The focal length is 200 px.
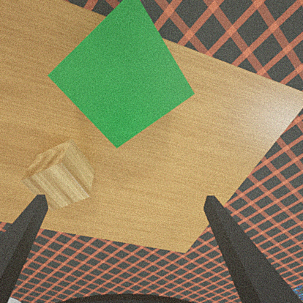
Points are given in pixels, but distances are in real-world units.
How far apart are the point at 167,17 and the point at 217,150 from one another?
125 mm

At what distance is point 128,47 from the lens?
0.338 ft

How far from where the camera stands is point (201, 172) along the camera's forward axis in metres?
0.23

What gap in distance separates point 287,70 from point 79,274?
370 mm

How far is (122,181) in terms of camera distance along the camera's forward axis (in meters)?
0.22

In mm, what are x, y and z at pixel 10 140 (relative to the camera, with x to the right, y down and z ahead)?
(-133, -10, 180)

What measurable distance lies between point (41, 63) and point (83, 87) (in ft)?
0.23

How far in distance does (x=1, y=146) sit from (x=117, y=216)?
14.9 centimetres

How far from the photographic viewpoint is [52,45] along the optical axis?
14.6 centimetres

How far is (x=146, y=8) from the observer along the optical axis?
14.5 cm

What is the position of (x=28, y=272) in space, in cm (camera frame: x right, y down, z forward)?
(-19.6, 19.3, 29.6)

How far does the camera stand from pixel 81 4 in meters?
0.14

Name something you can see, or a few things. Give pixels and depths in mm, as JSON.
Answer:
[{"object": "cube", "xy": [60, 176], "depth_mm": 158}]

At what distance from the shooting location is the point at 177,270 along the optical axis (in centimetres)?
33.0

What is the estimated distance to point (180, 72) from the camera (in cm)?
11.3
